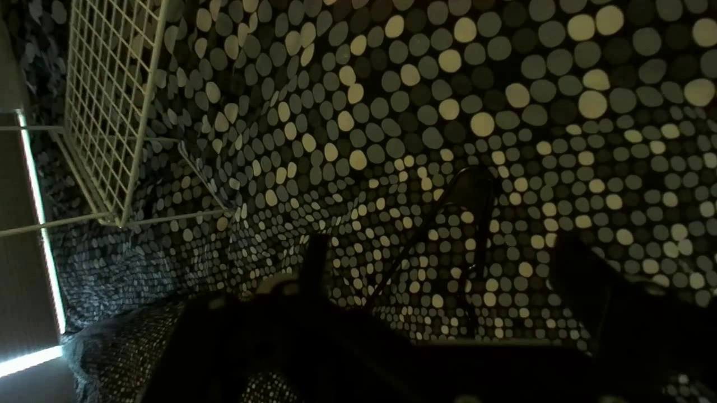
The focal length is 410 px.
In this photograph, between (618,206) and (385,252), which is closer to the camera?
(618,206)

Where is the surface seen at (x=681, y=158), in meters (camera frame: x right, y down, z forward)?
(0.231, -0.033, 0.298)

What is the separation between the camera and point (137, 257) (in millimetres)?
864

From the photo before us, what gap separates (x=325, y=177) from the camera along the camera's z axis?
0.50 m

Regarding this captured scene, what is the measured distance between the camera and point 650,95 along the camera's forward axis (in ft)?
0.99

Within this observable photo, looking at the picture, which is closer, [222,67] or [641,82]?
[641,82]

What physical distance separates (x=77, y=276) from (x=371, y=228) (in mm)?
1034

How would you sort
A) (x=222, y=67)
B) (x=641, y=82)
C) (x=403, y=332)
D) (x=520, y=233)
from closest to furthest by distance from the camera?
(x=641, y=82), (x=520, y=233), (x=403, y=332), (x=222, y=67)

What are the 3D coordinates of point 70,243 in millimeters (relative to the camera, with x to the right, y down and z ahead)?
(-807, 111, 1140)

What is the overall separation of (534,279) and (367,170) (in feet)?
0.67

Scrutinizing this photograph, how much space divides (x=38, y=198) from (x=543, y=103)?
1.56 m

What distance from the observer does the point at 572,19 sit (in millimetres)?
324

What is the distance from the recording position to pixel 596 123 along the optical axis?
12.81 inches

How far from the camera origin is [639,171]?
1.031ft

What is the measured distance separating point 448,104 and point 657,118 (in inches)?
6.49

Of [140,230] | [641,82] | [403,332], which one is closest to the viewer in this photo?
[641,82]

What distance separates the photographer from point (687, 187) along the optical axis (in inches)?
11.77

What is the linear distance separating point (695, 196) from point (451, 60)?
221 millimetres

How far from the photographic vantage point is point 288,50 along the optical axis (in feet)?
1.68

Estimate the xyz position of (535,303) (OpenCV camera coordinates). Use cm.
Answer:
(15.2, 8.8, 36.1)

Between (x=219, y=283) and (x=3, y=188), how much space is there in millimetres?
1096

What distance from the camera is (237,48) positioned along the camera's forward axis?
0.57m

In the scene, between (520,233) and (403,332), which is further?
(403,332)
